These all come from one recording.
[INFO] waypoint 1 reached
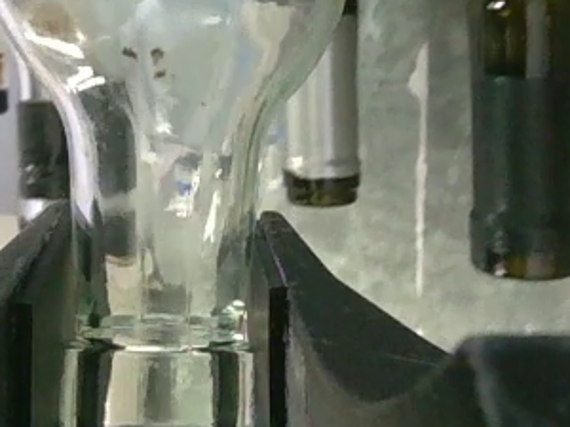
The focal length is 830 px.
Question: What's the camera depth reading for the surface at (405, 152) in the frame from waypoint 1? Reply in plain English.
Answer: The surface at (405, 152) in the frame from waypoint 1 sits 335 millimeters from the camera.

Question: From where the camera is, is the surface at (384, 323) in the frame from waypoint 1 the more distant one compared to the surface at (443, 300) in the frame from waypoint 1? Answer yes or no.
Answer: No

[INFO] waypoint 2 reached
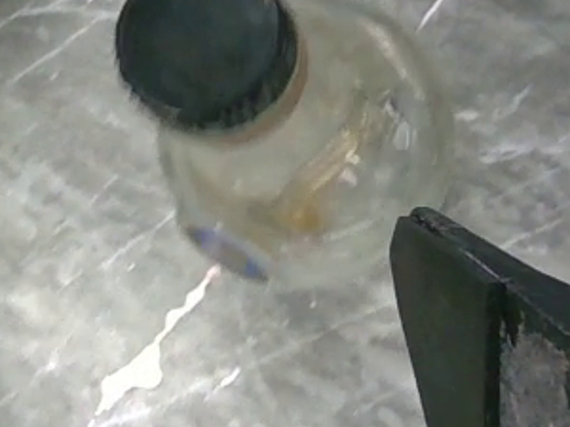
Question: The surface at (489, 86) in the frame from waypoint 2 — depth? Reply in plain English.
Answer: The depth at the surface at (489, 86) in the frame from waypoint 2 is 366 millimeters.

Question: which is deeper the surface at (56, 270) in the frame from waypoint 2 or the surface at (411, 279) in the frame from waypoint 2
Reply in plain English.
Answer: In terms of distance to the camera, between the surface at (56, 270) in the frame from waypoint 2 and the surface at (411, 279) in the frame from waypoint 2 the larger belongs to the surface at (56, 270) in the frame from waypoint 2.

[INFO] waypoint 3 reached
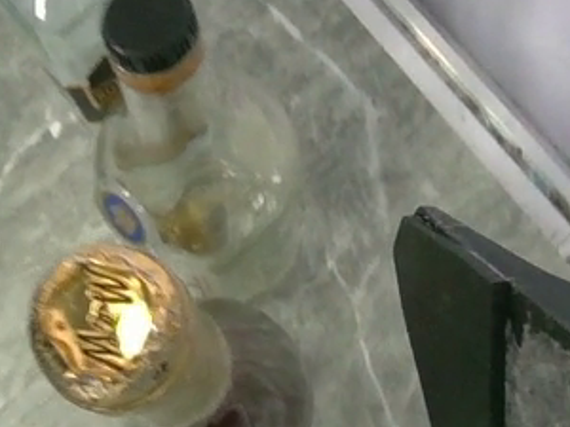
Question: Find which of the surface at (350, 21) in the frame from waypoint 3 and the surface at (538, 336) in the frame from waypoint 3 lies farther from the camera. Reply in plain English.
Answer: When the surface at (350, 21) in the frame from waypoint 3 and the surface at (538, 336) in the frame from waypoint 3 are compared by camera distance, the farther is the surface at (350, 21) in the frame from waypoint 3.

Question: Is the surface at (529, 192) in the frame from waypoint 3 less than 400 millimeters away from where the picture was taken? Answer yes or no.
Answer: No

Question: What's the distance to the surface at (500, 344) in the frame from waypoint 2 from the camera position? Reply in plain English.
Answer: Along the camera's viewing axis, the surface at (500, 344) in the frame from waypoint 2 is 103 millimeters out.

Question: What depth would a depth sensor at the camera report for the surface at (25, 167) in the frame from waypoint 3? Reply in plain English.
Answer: The distance from the camera to the surface at (25, 167) in the frame from waypoint 3 is 491 millimeters.

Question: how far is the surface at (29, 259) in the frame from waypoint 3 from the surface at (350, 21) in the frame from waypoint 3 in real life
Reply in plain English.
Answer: In the real scene, the surface at (350, 21) in the frame from waypoint 3 and the surface at (29, 259) in the frame from waypoint 3 are separated by 244 millimeters, point to point.

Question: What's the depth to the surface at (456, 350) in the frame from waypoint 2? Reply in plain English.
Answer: Along the camera's viewing axis, the surface at (456, 350) in the frame from waypoint 2 is 120 millimeters out.

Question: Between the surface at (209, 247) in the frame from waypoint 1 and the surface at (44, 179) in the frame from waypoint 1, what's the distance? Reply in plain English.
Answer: The actual distance between the surface at (209, 247) in the frame from waypoint 1 and the surface at (44, 179) in the frame from waypoint 1 is close to 115 millimeters.

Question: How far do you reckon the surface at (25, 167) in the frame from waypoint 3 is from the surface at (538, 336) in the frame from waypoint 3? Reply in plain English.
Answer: The surface at (538, 336) in the frame from waypoint 3 lies at a distance from the surface at (25, 167) in the frame from waypoint 3 of about 439 millimeters.

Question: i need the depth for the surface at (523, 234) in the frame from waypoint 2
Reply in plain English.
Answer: The surface at (523, 234) in the frame from waypoint 2 lies at roughly 362 millimeters from the camera.

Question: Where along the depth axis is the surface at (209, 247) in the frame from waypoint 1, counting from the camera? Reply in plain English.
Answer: From where the picture was taken, the surface at (209, 247) in the frame from waypoint 1 is about 131 millimeters away.

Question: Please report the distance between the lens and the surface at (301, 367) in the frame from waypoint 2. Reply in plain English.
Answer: The surface at (301, 367) in the frame from waypoint 2 lies at roughly 375 millimeters from the camera.

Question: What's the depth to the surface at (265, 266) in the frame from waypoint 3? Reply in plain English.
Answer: From the lens, the surface at (265, 266) in the frame from waypoint 3 is about 422 millimeters away.

